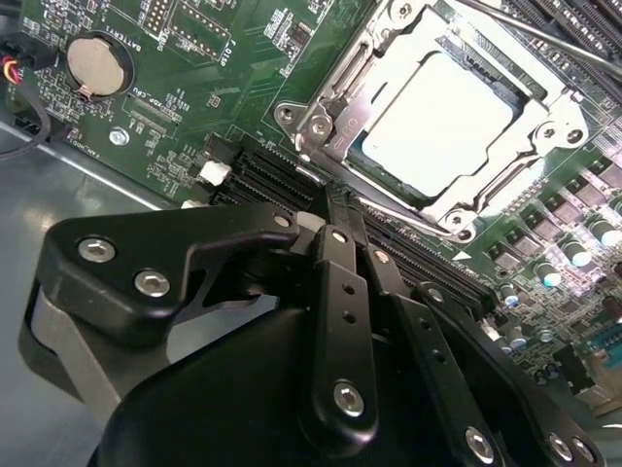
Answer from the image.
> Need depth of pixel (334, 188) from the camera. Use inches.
~6.2 inches.
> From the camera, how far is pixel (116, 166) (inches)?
~6.5 inches.
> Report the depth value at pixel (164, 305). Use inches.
~2.7 inches.
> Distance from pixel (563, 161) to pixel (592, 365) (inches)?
~4.9 inches.
